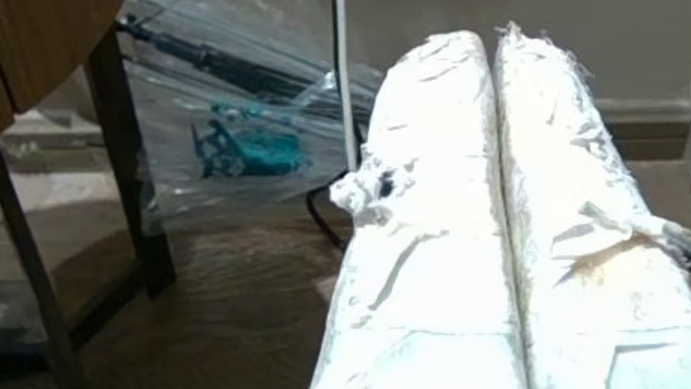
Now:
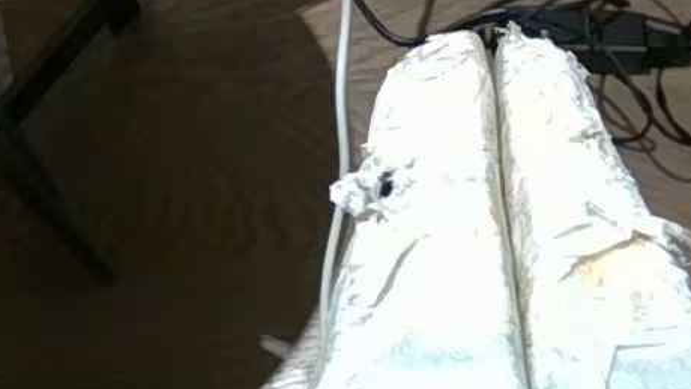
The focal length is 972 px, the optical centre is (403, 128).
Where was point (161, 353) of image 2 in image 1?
out of view
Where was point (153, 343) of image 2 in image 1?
out of view
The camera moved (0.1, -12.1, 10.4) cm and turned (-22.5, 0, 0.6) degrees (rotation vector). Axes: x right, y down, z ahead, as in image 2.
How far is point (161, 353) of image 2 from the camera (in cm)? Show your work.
Match in image 1: out of view, so can't triangulate
Estimated depth ≈ 68.8 cm
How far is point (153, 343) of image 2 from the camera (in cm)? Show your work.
Match in image 1: out of view, so can't triangulate
Estimated depth ≈ 69.2 cm
